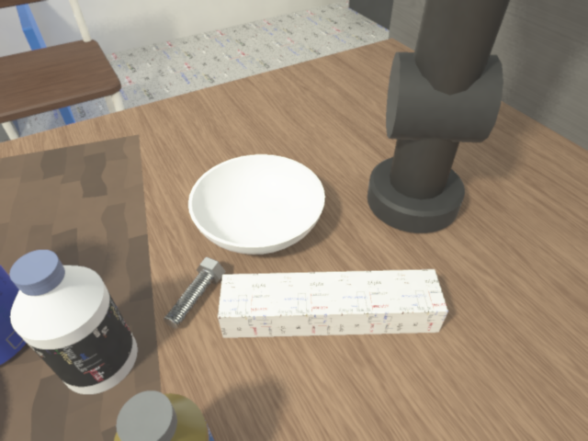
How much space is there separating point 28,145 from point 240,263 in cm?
38.9

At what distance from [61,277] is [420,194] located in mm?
353

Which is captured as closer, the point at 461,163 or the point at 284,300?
the point at 284,300

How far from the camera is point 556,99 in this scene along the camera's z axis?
0.60 metres

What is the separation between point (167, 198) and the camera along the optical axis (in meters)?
0.53

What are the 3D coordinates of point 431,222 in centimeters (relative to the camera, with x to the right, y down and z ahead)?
(15.1, 0.3, 46.9)

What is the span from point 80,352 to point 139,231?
196 millimetres

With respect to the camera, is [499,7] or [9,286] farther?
[9,286]

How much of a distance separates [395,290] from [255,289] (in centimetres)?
12.7

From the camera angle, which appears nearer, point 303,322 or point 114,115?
point 303,322

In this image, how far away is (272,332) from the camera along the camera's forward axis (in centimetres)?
39.1

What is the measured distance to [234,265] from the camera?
1.497 ft

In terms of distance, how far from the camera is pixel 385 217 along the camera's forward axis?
486 millimetres

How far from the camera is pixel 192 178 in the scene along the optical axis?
1.828 ft

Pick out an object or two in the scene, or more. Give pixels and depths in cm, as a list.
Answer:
- box (331, 303): 37.8 cm
- bolt (195, 291): 41.2 cm

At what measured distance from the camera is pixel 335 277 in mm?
399

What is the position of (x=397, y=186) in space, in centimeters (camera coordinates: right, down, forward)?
(11.6, -3.9, 47.9)

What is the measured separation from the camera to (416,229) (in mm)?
476
